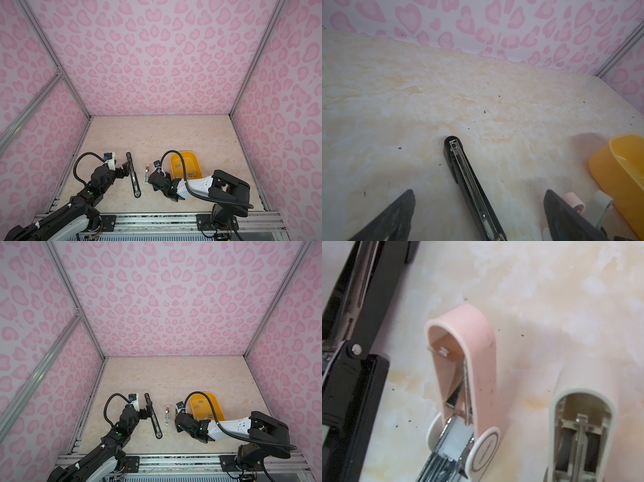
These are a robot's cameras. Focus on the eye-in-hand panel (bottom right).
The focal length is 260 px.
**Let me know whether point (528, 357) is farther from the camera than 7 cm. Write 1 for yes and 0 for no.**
1

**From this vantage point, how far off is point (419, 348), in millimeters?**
190 mm

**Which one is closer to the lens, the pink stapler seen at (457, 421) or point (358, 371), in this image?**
the pink stapler seen at (457, 421)

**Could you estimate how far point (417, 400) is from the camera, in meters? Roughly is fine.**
0.17 m

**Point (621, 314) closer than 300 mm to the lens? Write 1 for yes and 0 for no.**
1

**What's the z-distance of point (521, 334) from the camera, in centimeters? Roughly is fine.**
17 cm

